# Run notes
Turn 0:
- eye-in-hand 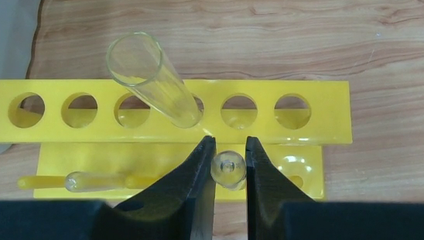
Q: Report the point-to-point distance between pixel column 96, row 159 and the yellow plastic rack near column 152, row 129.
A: 10.1 centimeters
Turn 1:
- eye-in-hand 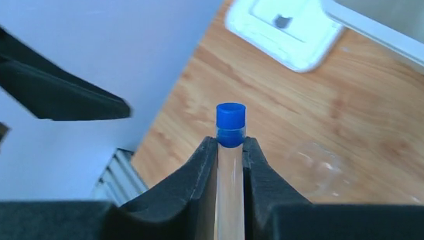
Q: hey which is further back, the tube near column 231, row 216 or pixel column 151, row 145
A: pixel column 151, row 145
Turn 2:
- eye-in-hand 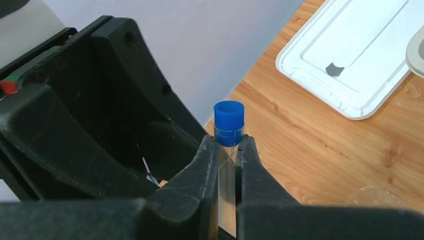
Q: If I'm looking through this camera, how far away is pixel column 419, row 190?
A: 38.3 centimeters
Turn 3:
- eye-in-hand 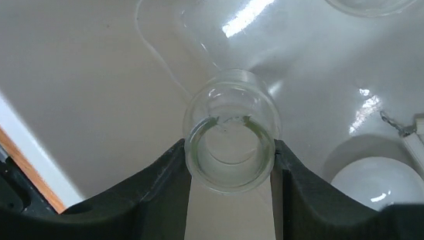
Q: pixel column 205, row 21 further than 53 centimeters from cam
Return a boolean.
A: false
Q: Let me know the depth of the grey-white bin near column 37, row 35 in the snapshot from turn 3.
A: 15.2 centimeters
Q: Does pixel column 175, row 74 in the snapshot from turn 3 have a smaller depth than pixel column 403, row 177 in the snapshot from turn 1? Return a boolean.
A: true
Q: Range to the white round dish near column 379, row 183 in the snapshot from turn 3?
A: 23.3 centimeters
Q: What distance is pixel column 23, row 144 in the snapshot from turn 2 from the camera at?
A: 12.1 centimeters
